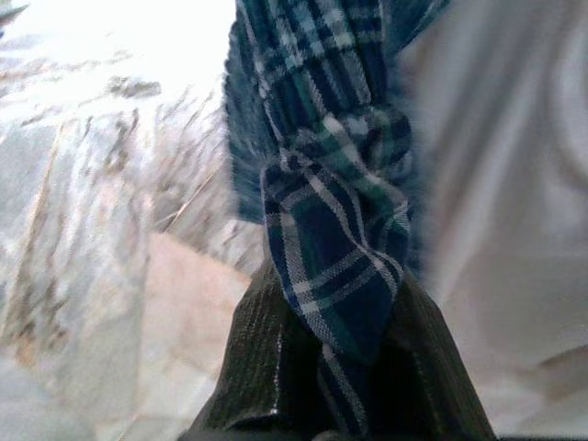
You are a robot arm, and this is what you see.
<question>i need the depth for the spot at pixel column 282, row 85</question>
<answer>8.1 cm.</answer>
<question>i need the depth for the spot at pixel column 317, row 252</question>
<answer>6.3 cm.</answer>
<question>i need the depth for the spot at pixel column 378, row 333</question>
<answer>6.1 cm.</answer>
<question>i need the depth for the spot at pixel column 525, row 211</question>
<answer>30.7 cm.</answer>
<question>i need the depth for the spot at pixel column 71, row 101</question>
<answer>115.9 cm.</answer>
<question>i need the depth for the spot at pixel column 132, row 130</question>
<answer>107.8 cm.</answer>
